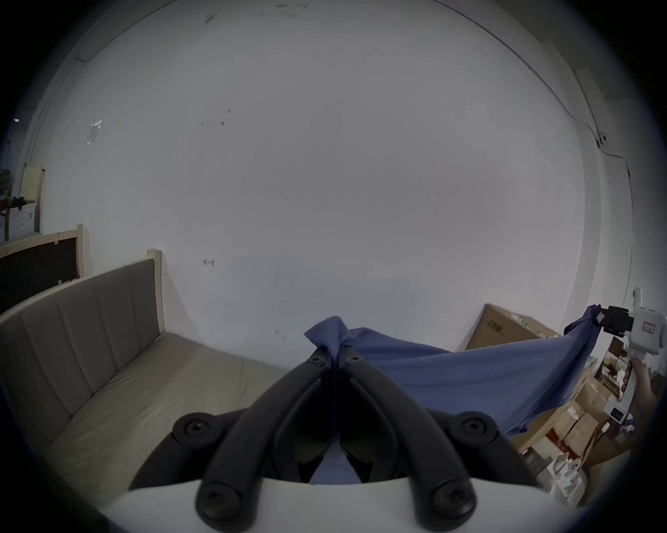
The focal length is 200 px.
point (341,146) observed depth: 60.4 centimeters
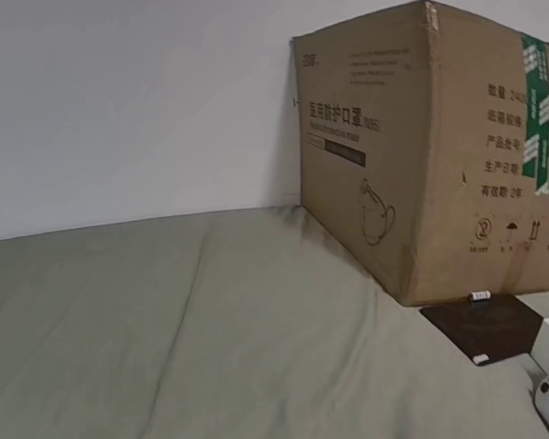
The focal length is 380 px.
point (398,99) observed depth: 64.2 centimeters
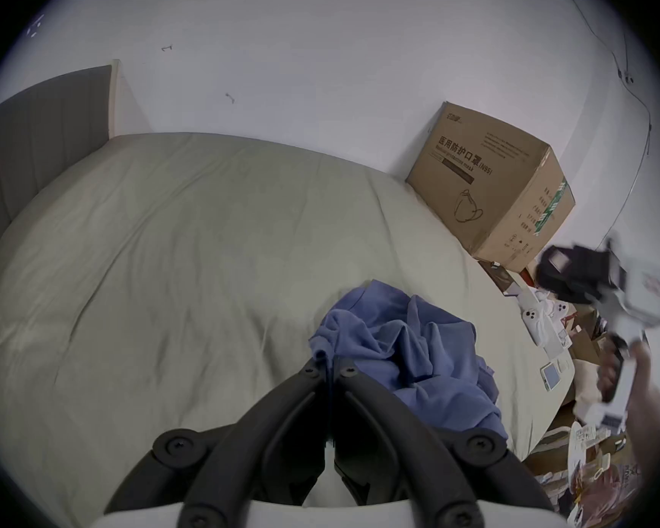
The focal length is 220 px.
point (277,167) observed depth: 60.5 centimeters
